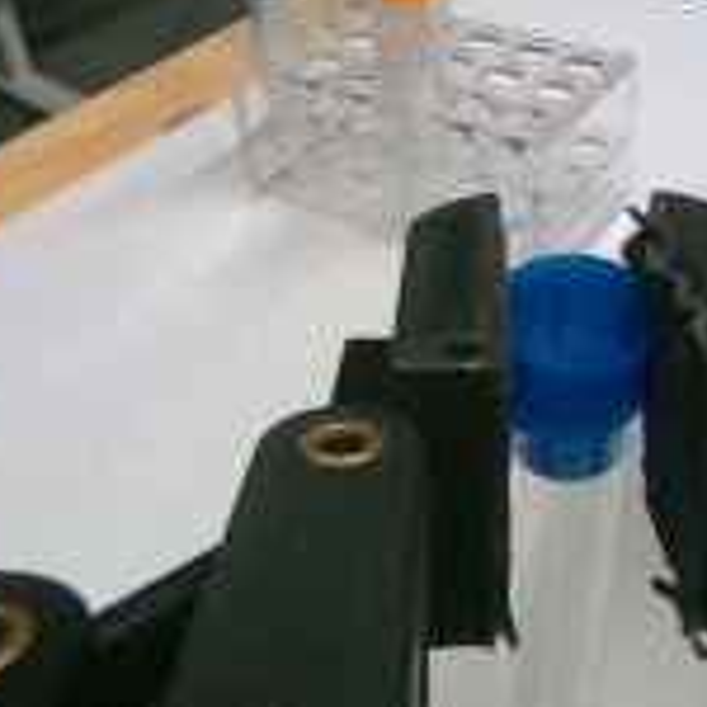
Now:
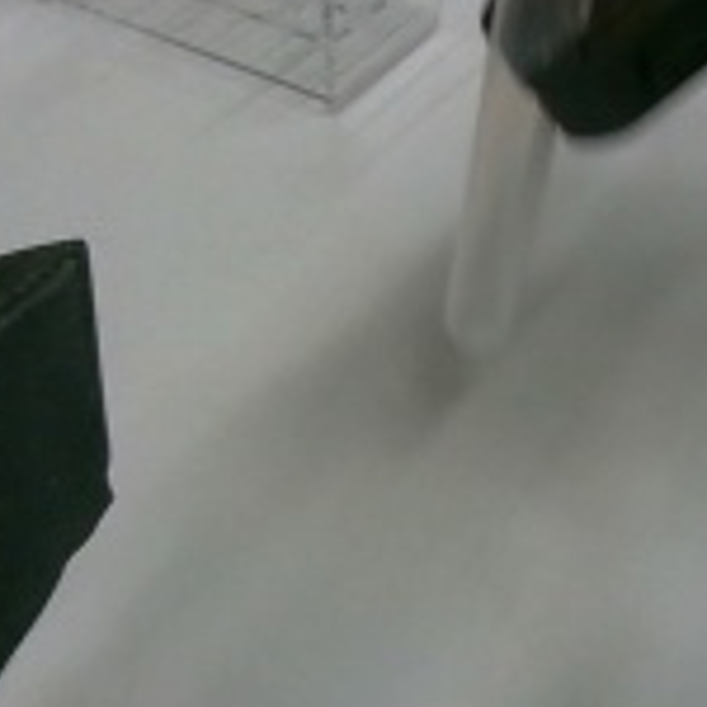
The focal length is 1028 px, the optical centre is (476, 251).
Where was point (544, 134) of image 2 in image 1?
out of view
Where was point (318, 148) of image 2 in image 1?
hidden
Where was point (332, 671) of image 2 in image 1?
out of view
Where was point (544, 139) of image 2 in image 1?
out of view
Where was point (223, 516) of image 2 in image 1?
out of view
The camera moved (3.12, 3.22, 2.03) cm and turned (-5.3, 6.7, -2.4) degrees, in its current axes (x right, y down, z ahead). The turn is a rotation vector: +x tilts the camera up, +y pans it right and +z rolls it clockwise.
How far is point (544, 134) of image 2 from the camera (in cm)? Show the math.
In image 1: out of view, so can't triangulate
Depth by eye ≈ 20.7 cm
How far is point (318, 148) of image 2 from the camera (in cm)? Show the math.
In image 1: hidden, so can't triangulate
Depth by eye ≈ 37.3 cm
